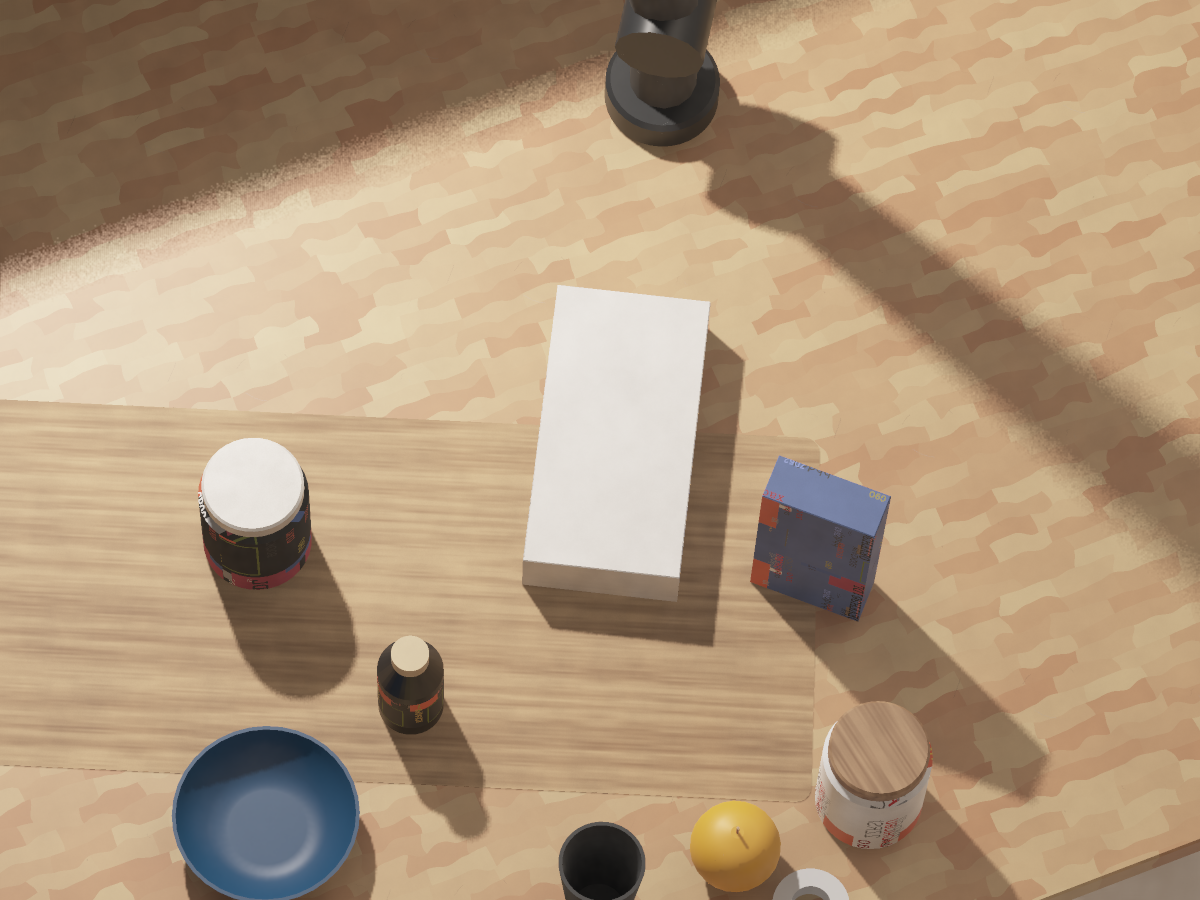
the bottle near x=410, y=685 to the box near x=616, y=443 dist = 1 foot.
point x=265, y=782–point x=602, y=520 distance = 1 foot.
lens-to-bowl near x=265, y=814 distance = 14 feet.
